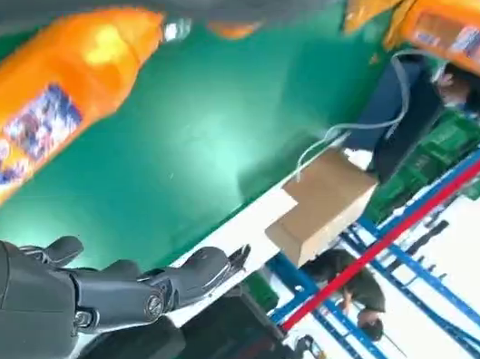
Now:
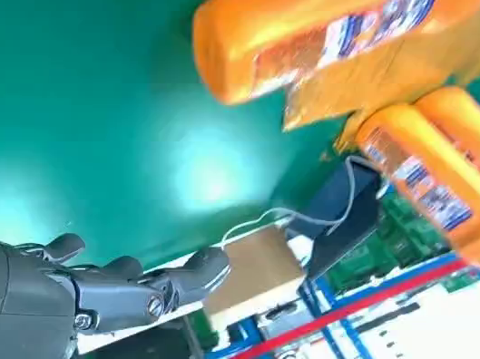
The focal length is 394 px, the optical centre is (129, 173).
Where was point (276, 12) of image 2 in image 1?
out of view
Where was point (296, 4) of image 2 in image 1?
out of view
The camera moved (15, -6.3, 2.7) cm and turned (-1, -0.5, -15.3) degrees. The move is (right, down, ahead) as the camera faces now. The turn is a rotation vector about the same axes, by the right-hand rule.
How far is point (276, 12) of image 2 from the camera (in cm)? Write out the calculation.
Same point in image 1: out of view, so can't triangulate
Depth ≈ 28.1 cm
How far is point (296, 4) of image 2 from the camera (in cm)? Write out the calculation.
Same point in image 1: out of view, so can't triangulate
Depth ≈ 28.2 cm
